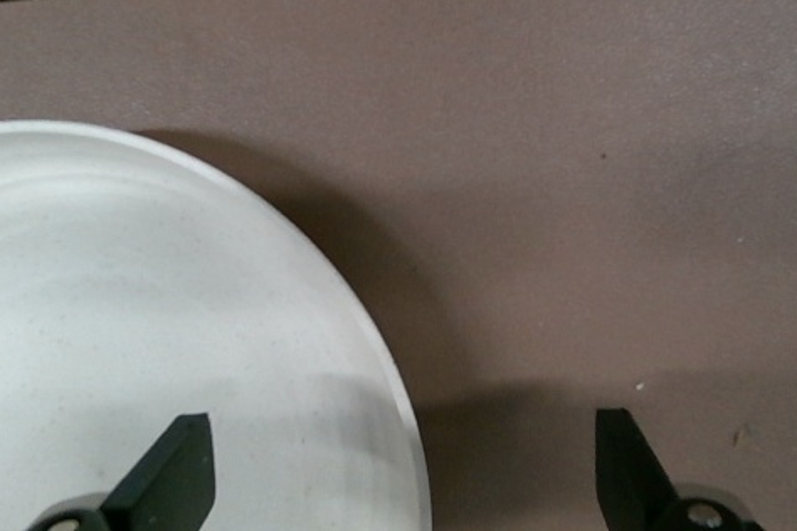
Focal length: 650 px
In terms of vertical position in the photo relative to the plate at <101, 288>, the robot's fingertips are further down.
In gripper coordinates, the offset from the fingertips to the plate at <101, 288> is 0.087 m to the left, 0.028 m up and 0.024 m forward.
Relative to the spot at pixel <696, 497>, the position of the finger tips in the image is higher.
